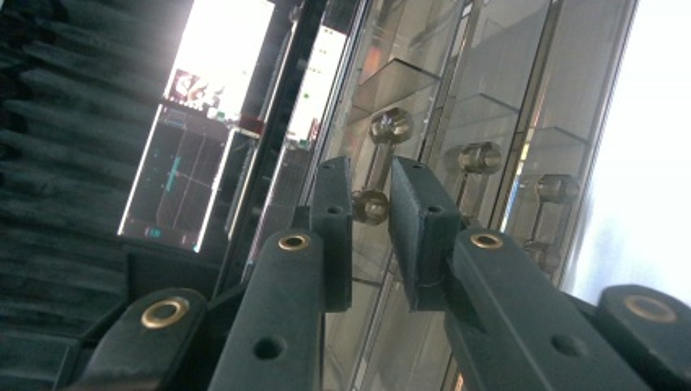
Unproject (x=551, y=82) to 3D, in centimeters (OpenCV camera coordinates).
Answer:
(7.5, -4.1, 12.7)

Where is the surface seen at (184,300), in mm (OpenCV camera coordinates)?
(-28, 18, 61)

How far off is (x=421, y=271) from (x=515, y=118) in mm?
76

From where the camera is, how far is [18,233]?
1.467 meters

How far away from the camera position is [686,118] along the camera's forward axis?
111mm

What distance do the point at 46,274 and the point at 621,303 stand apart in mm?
1978

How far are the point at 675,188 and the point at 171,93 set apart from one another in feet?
5.285

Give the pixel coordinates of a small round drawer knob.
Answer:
(370, 206)

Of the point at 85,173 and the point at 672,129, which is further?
the point at 85,173

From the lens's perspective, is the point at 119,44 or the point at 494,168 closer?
the point at 494,168

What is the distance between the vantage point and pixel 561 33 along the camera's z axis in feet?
0.418

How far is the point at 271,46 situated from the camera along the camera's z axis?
1.449 meters

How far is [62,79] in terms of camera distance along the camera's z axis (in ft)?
4.793

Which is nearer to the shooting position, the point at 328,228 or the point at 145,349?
the point at 145,349

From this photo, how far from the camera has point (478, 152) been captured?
114 millimetres

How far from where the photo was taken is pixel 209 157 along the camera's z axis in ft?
4.673

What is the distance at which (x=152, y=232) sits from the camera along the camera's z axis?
4.653ft

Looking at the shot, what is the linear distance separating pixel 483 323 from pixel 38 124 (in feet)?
6.342
